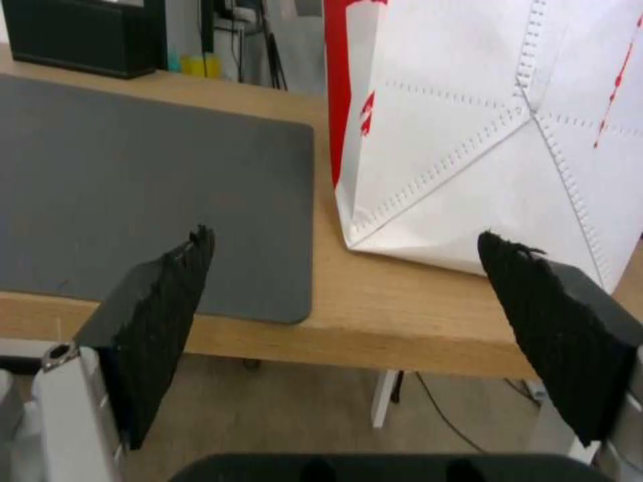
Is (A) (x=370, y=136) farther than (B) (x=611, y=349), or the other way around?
(A) (x=370, y=136)

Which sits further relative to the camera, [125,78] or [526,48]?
[125,78]

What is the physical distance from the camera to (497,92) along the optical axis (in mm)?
182

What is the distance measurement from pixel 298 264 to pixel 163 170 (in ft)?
0.59

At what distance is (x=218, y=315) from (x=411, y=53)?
0.15 metres

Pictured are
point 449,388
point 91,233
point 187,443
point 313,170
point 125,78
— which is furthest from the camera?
point 449,388

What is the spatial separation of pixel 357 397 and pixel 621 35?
104.4 cm

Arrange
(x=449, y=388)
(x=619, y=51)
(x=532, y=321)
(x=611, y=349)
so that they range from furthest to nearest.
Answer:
(x=449, y=388) > (x=619, y=51) > (x=532, y=321) > (x=611, y=349)

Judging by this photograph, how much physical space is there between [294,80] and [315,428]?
215.8 centimetres

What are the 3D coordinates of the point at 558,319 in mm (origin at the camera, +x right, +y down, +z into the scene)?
(65, 16, 88)

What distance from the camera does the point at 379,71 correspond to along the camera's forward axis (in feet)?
0.64

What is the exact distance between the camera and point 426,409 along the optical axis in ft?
3.65

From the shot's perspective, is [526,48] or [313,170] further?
[313,170]

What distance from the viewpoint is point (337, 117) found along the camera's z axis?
0.24 m

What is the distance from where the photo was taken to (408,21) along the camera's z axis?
18.4 centimetres

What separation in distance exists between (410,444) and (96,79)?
1043 millimetres

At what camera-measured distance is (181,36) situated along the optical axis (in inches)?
37.26

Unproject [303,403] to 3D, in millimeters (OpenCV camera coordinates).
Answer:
(-61, 393, 1044)

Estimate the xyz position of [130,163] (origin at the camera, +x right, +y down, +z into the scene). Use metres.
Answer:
(-0.186, -0.056, 0.314)

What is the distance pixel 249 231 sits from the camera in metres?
0.24

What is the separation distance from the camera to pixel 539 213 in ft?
0.64

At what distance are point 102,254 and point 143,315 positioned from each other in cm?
15.5

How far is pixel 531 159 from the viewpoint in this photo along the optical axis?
188mm
